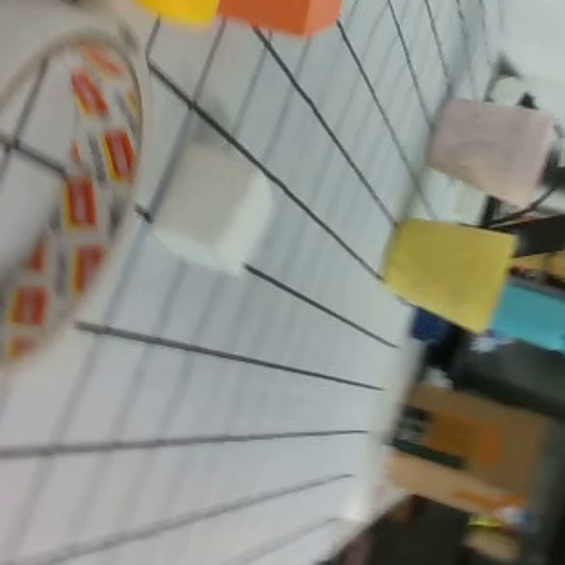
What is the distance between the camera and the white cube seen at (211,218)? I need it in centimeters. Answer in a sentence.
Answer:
The depth of the white cube seen at (211,218) is 37 centimeters.
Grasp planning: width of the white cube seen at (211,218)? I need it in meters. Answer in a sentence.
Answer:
The white cube seen at (211,218) is approximately 0.04 meters in width.
